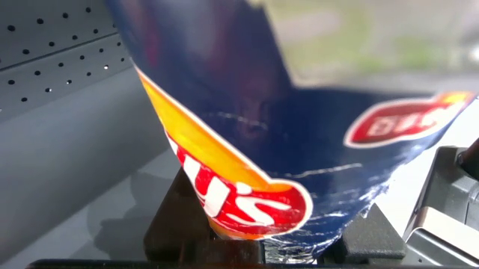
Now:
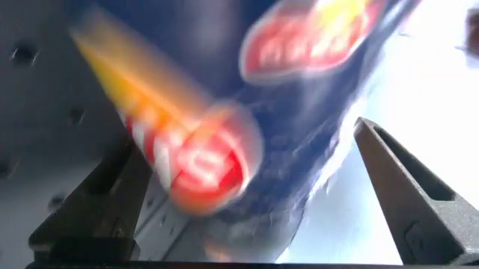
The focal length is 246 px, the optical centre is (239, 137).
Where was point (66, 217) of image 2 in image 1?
on the gripper
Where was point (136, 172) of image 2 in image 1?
on the gripper
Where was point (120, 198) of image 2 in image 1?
on the gripper
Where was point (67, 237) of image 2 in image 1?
on the gripper
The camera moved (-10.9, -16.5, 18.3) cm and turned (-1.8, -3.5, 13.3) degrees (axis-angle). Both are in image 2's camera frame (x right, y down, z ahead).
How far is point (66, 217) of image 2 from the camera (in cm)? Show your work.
Same point in image 1: it moves with the camera, so can't triangulate
Depth by eye ~ 7.0 cm
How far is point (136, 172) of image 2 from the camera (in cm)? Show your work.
Same point in image 1: it moves with the camera, so can't triangulate
Depth by eye ~ 9.4 cm
